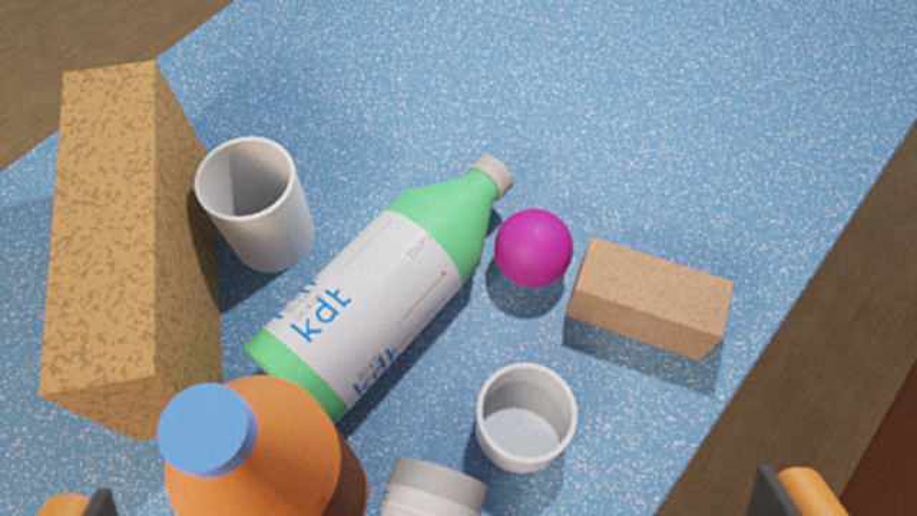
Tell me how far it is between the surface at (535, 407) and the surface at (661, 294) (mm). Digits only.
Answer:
104
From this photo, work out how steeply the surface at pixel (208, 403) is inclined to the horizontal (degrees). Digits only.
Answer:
0
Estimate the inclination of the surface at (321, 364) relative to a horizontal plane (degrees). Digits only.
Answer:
27
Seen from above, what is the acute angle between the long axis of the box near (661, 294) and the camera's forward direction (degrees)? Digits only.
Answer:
71
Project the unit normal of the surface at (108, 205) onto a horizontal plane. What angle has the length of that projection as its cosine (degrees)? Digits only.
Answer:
90
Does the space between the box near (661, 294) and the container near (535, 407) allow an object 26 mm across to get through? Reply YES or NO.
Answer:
YES
